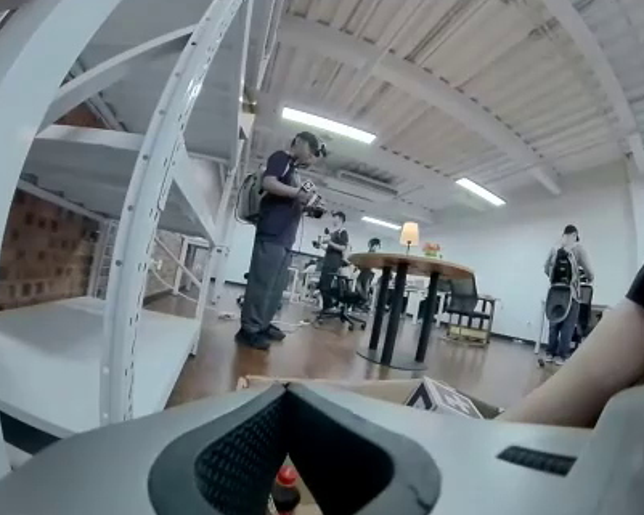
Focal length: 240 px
### How far from the camera would you say pixel column 212, row 98 is? (Unit: feet) Answer in a sentence.
The camera is 2 ft from pixel column 212, row 98.

### How much is the distance from pixel column 386, row 55 to pixel column 212, row 98? (Unit: feet) Tell me briefly.
roughly 8 ft

### Range to pixel column 334, row 177? (Unit: feet) Tell me briefly.
16 ft, roughly.

### Please tell me the depth of pixel column 246, row 156 as seen from the camera. (Unit: feet) Tell me briefly.
14 ft or so.

### Out of pixel column 434, row 199 and pixel column 456, row 101, which is closer in? Answer in a sentence.
The closer one is pixel column 456, row 101.

### For this image, determine the depth of pixel column 366, row 68. (Unit: feet) Tell me briefly.
Approximately 7 ft.

